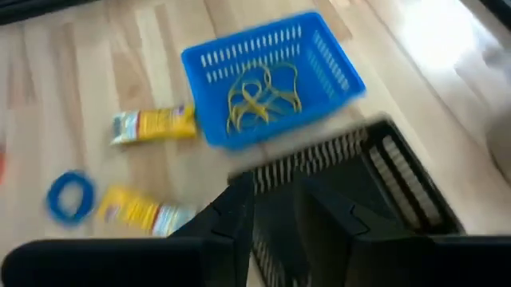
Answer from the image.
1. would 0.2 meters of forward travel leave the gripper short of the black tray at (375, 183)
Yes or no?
No.
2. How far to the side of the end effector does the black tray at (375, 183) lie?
0.11 meters to the right.
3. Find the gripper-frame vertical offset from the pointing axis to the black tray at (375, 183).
0.07 meters down.
